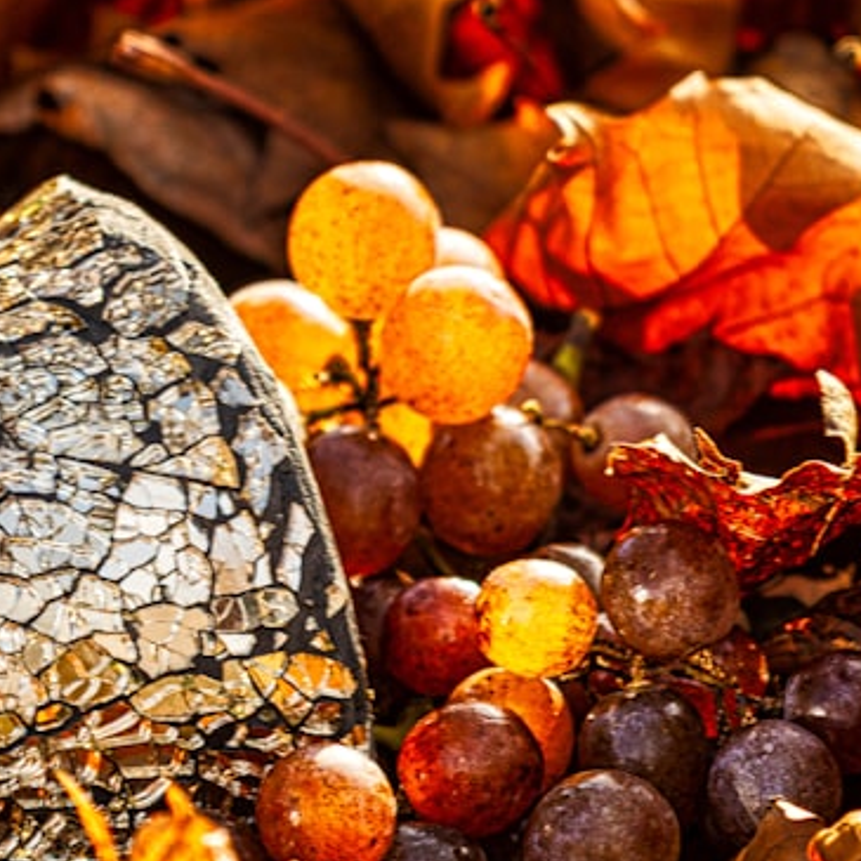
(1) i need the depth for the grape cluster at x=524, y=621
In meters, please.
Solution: 0.487 m
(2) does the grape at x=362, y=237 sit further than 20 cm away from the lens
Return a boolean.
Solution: True
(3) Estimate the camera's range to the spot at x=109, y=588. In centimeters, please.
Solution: 47.5 cm
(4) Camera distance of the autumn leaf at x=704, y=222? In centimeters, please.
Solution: 55.7 cm
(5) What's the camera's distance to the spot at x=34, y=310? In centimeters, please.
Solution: 50.2 cm
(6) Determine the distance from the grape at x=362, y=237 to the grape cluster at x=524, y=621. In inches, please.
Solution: 2.9 in
